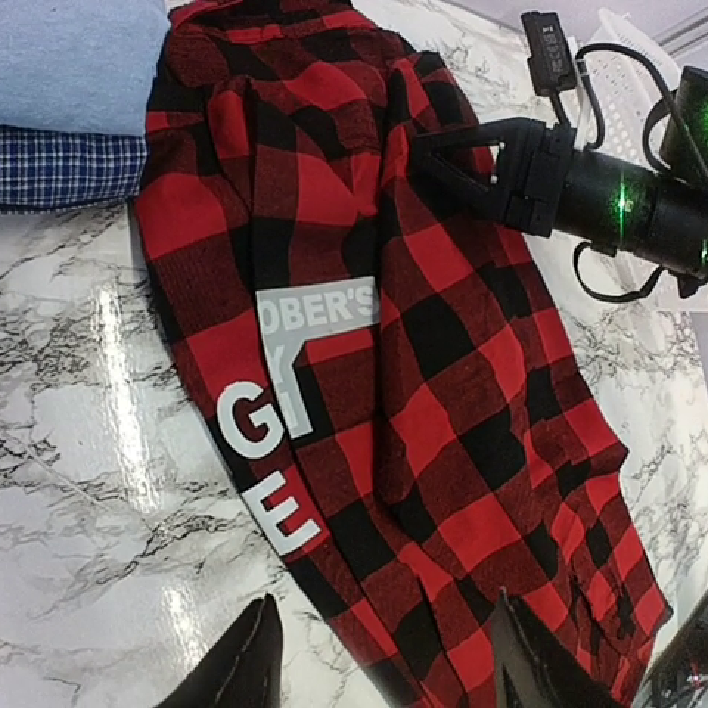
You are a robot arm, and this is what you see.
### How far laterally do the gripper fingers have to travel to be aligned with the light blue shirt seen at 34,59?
Left by 124 millimeters.

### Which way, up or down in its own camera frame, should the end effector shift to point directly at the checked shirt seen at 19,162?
Up.

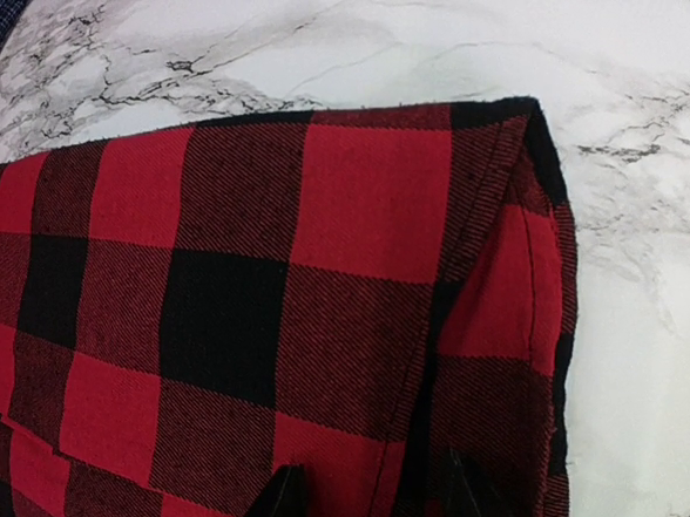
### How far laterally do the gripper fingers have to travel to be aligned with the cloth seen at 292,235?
Left by 20 millimeters.

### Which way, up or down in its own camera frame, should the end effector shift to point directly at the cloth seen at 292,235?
Up.

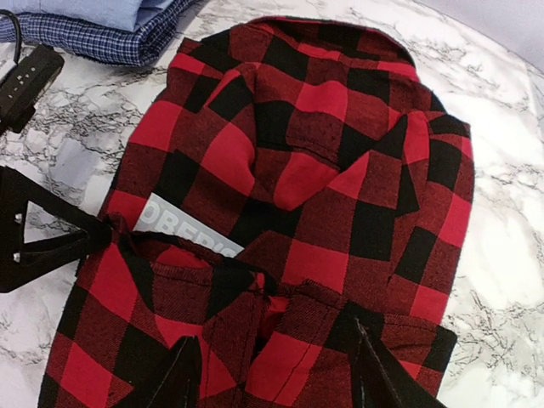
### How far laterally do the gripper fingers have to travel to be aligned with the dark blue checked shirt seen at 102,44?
Left by 143 millimeters.

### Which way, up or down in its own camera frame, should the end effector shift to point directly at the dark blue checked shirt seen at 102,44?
Up.

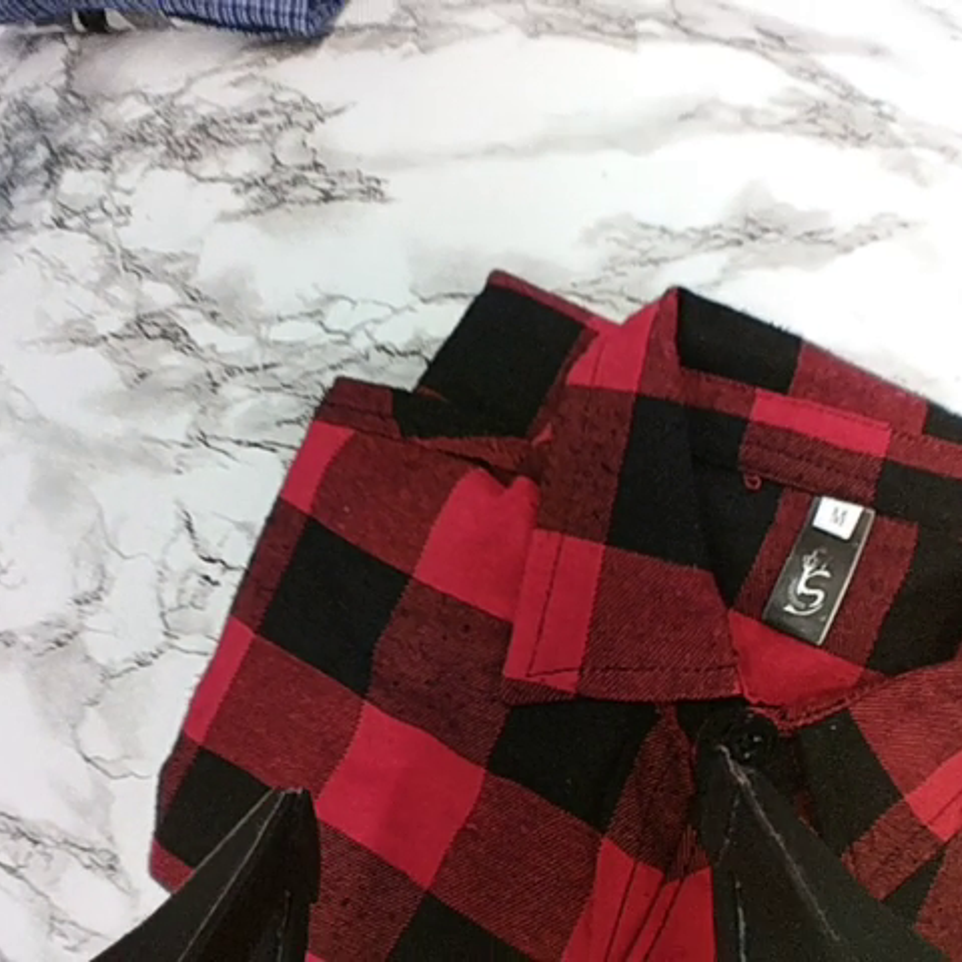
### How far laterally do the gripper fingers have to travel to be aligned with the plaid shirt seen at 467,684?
Left by 6 millimeters.

